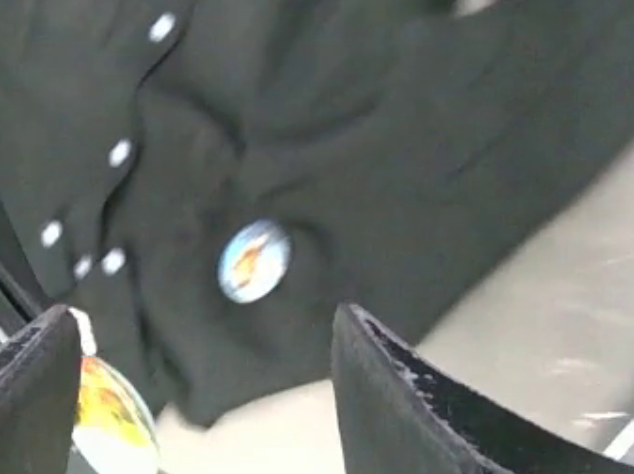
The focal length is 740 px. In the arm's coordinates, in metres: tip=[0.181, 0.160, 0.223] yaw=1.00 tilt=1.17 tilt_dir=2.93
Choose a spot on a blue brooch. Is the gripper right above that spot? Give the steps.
Blue brooch: at (253, 260)
Where the gripper would land: (532, 324)
Gap right in the image: about -0.140 m
Gap up in the image: about 0.035 m
Image right, in the arm's axes = (cos(yaw), sin(yaw)) = (cos(1.00), sin(1.00)) = (0.540, 0.841)
Image up, in the arm's axes = (-sin(yaw), cos(yaw)) = (-0.841, 0.540)
Move = gap right * image right + gap up * image up = -0.140 * (0.540, 0.841) + 0.035 * (-0.841, 0.540) = (-0.105, -0.099) m
New position = tip + move = (0.181, 0.160) + (-0.105, -0.099) = (0.076, 0.061) m
Distance to move = sqrt((-0.105)^2 + (-0.099)^2) = 0.144 m
Lined up (within 0.02 m)? 0.144 >= 0.02, so no
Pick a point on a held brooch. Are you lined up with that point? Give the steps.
Held brooch: at (115, 429)
Where the gripper would land: (532, 324)
Gap right in the image: about -0.060 m
Gap up in the image: about -0.031 m
Image right, in the arm's axes = (cos(yaw), sin(yaw)) = (cos(1.00), sin(1.00)) = (0.540, 0.841)
Image up, in the arm's axes = (-sin(yaw), cos(yaw)) = (-0.841, 0.540)
Move = gap right * image right + gap up * image up = -0.060 * (0.540, 0.841) + (-0.031) * (-0.841, 0.540) = (-0.006, -0.067) m
New position = tip + move = (0.181, 0.160) + (-0.006, -0.067) = (0.175, 0.093) m
Distance to move = sqrt((-0.006)^2 + (-0.067)^2) = 0.067 m
Lined up (within 0.02 m)? 0.067 >= 0.02, so no
